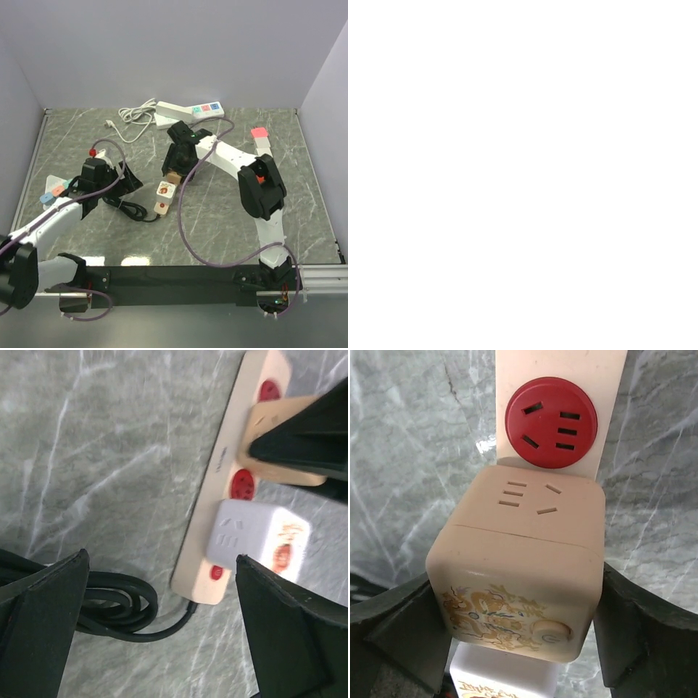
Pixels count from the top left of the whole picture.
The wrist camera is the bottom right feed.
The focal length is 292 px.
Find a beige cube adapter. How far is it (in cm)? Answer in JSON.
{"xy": [518, 565], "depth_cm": 9.1}
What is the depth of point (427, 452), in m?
0.184
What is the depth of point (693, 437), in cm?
13.1
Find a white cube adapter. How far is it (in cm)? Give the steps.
Location: (500, 683)
Edges: (450, 670), (554, 693)
Size in the image = √((554 - 450)² + (693 - 670)²) = 107 px
Actual size ≈ 5.5 cm
Distance from the camera = focal length × actual size / size in the image = 292 × 5.5 / 107 = 15.0 cm
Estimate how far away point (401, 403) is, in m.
0.167
